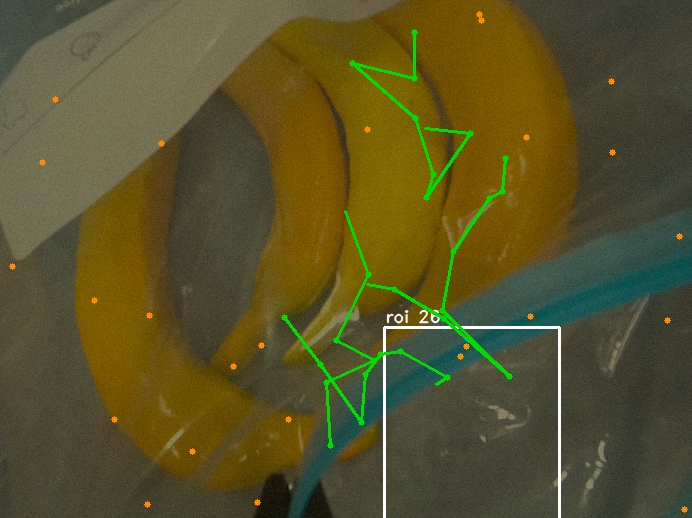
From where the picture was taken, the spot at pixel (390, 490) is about 0.16 m away.
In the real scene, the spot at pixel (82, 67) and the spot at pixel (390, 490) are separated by 0.16 m, point to point.
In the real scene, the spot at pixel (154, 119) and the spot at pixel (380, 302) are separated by 0.09 m, point to point.
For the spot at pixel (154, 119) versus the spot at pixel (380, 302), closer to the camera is the spot at pixel (154, 119).
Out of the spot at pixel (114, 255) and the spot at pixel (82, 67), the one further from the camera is the spot at pixel (114, 255).
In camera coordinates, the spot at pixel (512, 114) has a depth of 0.15 m.
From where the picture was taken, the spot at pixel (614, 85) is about 0.18 m away.
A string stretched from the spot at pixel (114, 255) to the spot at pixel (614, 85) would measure 0.19 m.
